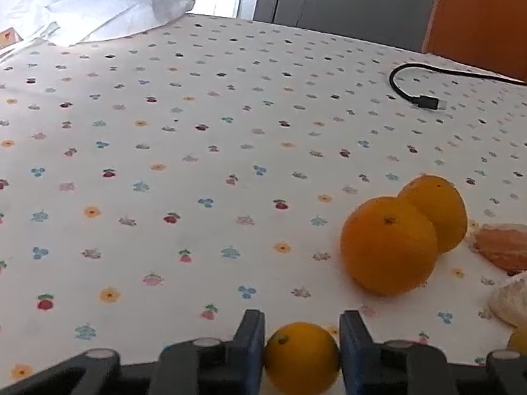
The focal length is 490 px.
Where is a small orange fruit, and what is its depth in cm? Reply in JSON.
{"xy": [389, 243], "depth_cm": 19.3}
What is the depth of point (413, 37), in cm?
175.3
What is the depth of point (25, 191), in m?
0.206
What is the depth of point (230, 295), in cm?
19.2
